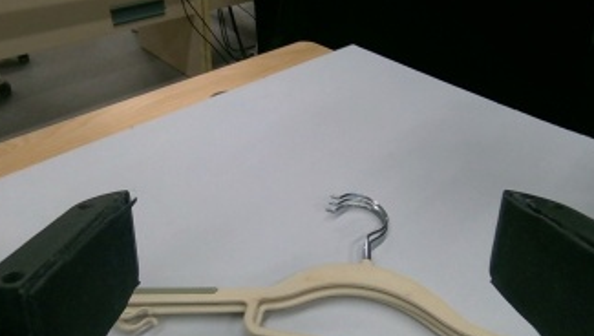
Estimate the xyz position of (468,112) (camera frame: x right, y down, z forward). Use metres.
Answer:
(0.218, -0.071, 0.522)

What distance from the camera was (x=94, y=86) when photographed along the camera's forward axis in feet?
5.52

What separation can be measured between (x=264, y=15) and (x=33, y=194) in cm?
129.6

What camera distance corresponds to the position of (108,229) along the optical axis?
0.08 metres

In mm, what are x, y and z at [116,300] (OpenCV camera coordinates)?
(-37, 27, 78)

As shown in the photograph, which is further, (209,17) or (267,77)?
(209,17)

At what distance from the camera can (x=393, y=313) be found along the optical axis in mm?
279

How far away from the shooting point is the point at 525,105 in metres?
0.90

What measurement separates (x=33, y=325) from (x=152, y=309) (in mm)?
226

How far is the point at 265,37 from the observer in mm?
1545

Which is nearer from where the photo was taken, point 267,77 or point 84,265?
point 84,265

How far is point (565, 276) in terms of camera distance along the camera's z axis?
0.253 ft

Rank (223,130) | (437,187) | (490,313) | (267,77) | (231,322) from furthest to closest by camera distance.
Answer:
1. (267,77)
2. (223,130)
3. (437,187)
4. (490,313)
5. (231,322)

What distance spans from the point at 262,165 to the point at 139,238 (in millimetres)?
141

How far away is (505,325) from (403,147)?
0.709ft

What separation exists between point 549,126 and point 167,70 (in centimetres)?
169.4

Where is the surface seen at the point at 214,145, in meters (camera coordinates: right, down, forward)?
(-0.088, -0.024, 0.419)

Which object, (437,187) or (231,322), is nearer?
(231,322)

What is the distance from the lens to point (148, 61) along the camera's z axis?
1.92 metres

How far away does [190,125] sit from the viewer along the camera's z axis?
44.3 cm

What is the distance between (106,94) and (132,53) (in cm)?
42.5

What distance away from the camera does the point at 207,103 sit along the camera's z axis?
48.4 cm

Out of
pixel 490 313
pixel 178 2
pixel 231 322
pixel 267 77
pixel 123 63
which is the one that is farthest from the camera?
pixel 123 63
